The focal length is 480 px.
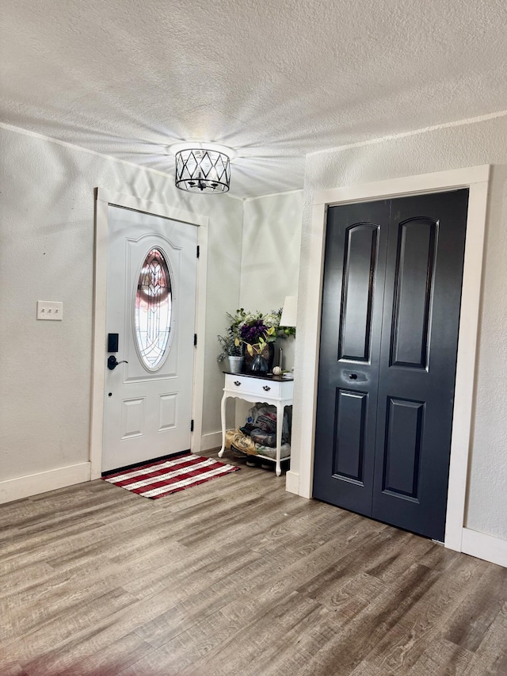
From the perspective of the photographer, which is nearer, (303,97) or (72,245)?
(303,97)

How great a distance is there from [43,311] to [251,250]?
2125mm

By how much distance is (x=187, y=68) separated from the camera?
2262 millimetres

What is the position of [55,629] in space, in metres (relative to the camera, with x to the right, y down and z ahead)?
(-0.79, 1.17, 1.94)

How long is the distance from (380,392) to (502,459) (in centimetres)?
77

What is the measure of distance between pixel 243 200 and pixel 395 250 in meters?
2.17

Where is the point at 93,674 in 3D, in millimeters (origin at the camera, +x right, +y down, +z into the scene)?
(-563, 1185, 1705)

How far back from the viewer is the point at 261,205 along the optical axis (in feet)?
15.2

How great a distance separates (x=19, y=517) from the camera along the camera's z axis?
9.70ft

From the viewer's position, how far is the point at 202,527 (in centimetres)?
294

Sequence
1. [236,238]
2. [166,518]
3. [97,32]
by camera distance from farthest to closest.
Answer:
[236,238] → [166,518] → [97,32]

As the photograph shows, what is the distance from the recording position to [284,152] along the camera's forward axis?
133 inches

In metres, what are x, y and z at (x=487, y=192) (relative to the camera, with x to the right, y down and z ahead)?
(1.28, -0.80, 2.65)

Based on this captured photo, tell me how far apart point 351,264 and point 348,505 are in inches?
63.9

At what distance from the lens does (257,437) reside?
4.14 m

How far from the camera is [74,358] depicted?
3516mm

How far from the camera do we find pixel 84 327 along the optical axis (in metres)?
3.56

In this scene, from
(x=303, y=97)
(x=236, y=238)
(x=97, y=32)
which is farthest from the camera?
(x=236, y=238)

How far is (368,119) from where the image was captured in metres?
2.78

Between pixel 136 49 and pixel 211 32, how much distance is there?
14.4 inches

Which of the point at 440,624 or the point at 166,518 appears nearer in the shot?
the point at 440,624

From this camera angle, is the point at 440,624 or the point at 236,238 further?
the point at 236,238

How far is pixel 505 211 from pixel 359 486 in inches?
74.6
